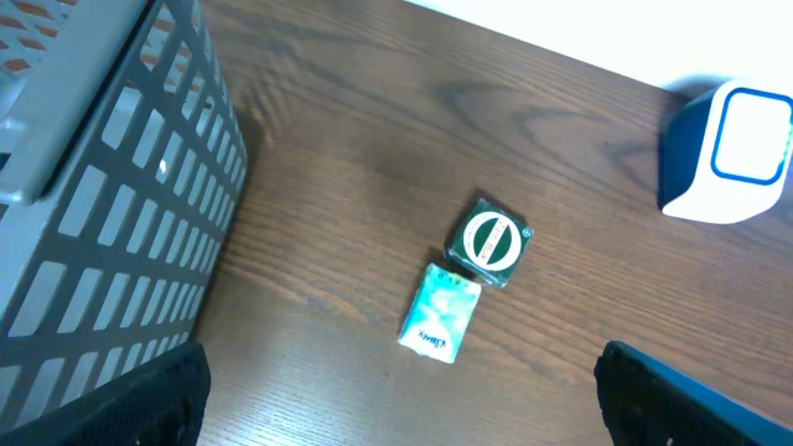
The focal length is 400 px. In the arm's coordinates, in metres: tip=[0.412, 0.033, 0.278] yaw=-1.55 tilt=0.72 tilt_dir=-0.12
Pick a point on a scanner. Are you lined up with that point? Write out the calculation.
Scanner: at (731, 155)
Going straight down, the gripper lands at: (358, 338)
Error right in the image ~ 0.339 m
Error up in the image ~ 0.168 m
Image right, in the arm's axes = (cos(yaw), sin(yaw)) = (cos(-1.55), sin(-1.55)) = (0.021, -1.000)
Image up, in the arm's axes = (-sin(yaw), cos(yaw)) = (1.000, 0.021)
Move = error right * image right + error up * image up = 0.339 * (0.021, -1.000) + 0.168 * (1.000, 0.021) = (0.175, -0.335) m
Target = tip + move = (0.412, 0.033) + (0.175, -0.335) = (0.587, -0.302) m
Length of the move = sqrt(0.175**2 + (-0.335)**2) = 0.378 m
Lined up (within 0.02 m)? 0.378 >= 0.02, so no
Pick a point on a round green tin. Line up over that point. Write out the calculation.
Round green tin: at (493, 239)
Going straight down, the gripper lands at: (358, 338)
Error right in the image ~ 0.122 m
Error up in the image ~ 0.090 m
Image right, in the arm's axes = (cos(yaw), sin(yaw)) = (cos(-1.55), sin(-1.55)) = (0.021, -1.000)
Image up, in the arm's axes = (-sin(yaw), cos(yaw)) = (1.000, 0.021)
Move = error right * image right + error up * image up = 0.122 * (0.021, -1.000) + 0.090 * (1.000, 0.021) = (0.093, -0.120) m
Target = tip + move = (0.412, 0.033) + (0.093, -0.120) = (0.505, -0.087) m
Length of the move = sqrt(0.093**2 + (-0.120)**2) = 0.152 m
Lined up before the move (within 0.02 m)? 0.152 >= 0.02, so no
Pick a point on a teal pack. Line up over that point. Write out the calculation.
Teal pack: at (441, 314)
Going straight down, the gripper lands at: (358, 338)
Error right in the image ~ 0.069 m
Error up in the image ~ 0.022 m
Image right, in the arm's axes = (cos(yaw), sin(yaw)) = (cos(-1.55), sin(-1.55)) = (0.021, -1.000)
Image up, in the arm's axes = (-sin(yaw), cos(yaw)) = (1.000, 0.021)
Move = error right * image right + error up * image up = 0.069 * (0.021, -1.000) + 0.022 * (1.000, 0.021) = (0.023, -0.069) m
Target = tip + move = (0.412, 0.033) + (0.023, -0.069) = (0.435, -0.036) m
Length of the move = sqrt(0.023**2 + (-0.069)**2) = 0.073 m
Lined up before the move (within 0.02 m)? 0.073 >= 0.02, so no
